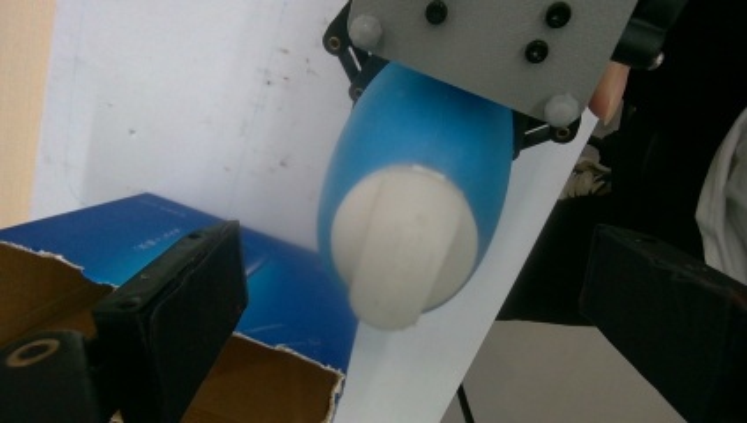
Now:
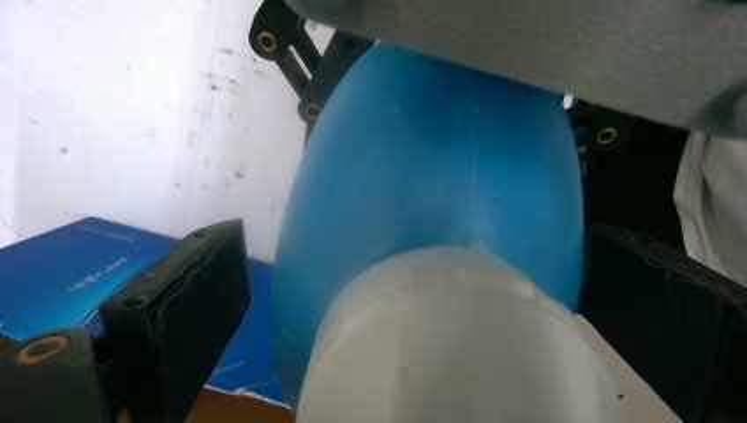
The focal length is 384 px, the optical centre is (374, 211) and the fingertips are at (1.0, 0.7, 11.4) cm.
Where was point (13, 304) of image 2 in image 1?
[84, 258]
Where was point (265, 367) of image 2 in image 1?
[300, 331]
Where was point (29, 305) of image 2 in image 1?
[99, 259]
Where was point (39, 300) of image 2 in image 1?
[109, 254]
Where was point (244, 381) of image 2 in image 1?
[283, 339]
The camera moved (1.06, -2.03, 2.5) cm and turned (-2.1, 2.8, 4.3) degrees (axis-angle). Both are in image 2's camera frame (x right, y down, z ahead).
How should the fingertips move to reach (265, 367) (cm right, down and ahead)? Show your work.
Same point in image 1: (300, 331)
Lens distortion: small
With the camera's turn undone = (300, 331) rotated by (2.1, -2.8, -4.3) degrees = (290, 323)
Parallax in y = 323 - 367 = -44 px
Pixels from centre = 323 - 211 = 112 px
Depth = (focal length * move down - pixels from centre * move ahead) / parallax = (384 * (-2.03) - 112 * 2.5) / (-44) = (-779.52 - 280) / (-44) = -1059.52 / (-44) = 24.1 cm
Right of the camera = (x - centre x) * depth / focal length = (265 - 374) * 24.1 / 384 = -6.8 cm
Down from the camera = (y - centre y) * depth / focal length = (367 - 211) * 24.1 / 384 = 9.8 cm
From the fingertips = (right, down, depth) - fingertips = (-6.8, 9.8, 24.1) - (1.0, 0.7, 11.4) = (-7.8, 9.1, 12.7) cm
Would closing now pinch that exact spot? no
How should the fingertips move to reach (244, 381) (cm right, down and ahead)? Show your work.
Same point in image 1: (283, 339)
Lens distortion: small
With the camera's turn undone = (283, 339) rotated by (2.1, -2.8, -4.3) degrees = (274, 332)
Parallax in y = 332 - 381 = -49 px
Pixels from centre = 332 - 211 = 121 px
Depth = (focal length * move down - pixels from centre * move ahead) / parallax = (384 * (-2.03) - 121 * 2.5) / (-49) = (-779.52 - 302.5) / (-49) = -1082.02 / (-49) = 22.1 cm
Right of the camera = (x - centre x) * depth / focal length = (244 - 374) * 22.1 / 384 = -7.5 cm
Down from the camera = (y - centre y) * depth / focal length = (381 - 211) * 22.1 / 384 = 9.8 cm
From the fingertips = (right, down, depth) - fingertips = (-7.5, 9.8, 22.1) - (1.0, 0.7, 11.4) = (-8.5, 9.1, 10.7) cm
Would closing now pinch that exact spot? no
